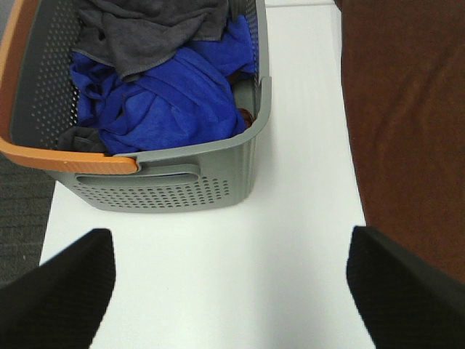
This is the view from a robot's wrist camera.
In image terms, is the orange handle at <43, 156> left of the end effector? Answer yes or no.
Yes.
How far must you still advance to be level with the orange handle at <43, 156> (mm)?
185 mm.
